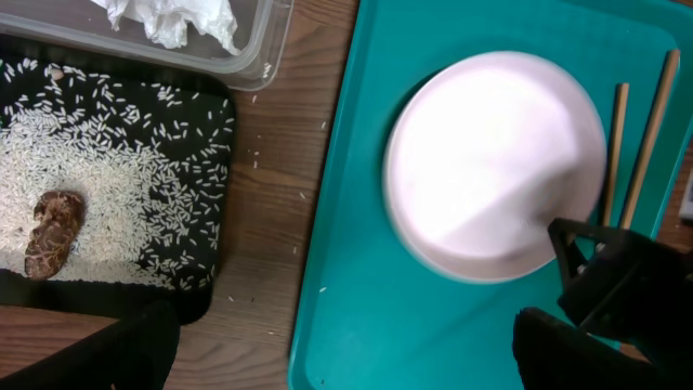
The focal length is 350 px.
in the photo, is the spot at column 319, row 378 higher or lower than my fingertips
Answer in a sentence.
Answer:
The spot at column 319, row 378 is lower in the photo.
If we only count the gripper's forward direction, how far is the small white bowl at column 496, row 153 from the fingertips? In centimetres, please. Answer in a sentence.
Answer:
The gripper's remaining advance to be level with the small white bowl at column 496, row 153 is 21.6 cm.
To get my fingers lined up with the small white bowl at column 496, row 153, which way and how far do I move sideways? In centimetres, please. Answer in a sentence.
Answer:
For the fingers to line up with the small white bowl at column 496, row 153, the hand should shift 12.8 cm to the right.
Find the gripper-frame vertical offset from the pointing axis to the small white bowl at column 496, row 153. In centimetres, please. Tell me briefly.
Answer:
It's 2.7 cm down in the gripper's frame.
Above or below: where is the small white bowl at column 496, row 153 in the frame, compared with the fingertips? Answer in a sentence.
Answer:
In the frame, the small white bowl at column 496, row 153 is above the fingertips.
